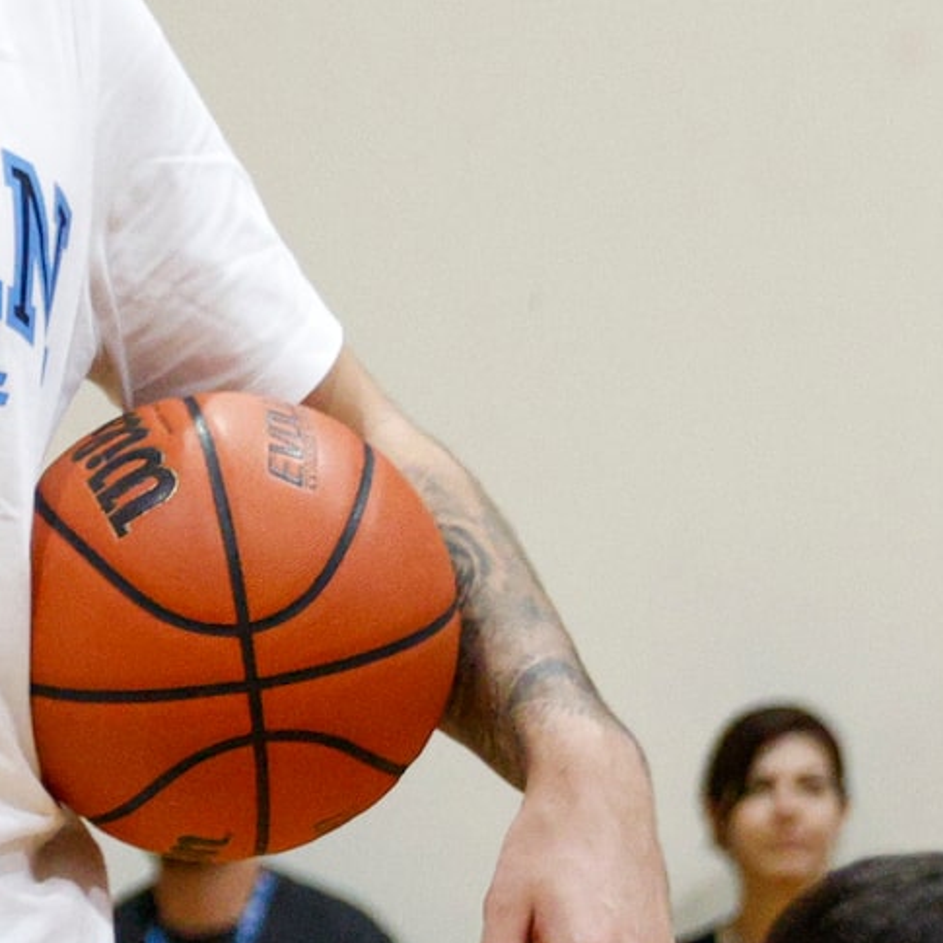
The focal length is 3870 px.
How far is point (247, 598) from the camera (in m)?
2.254
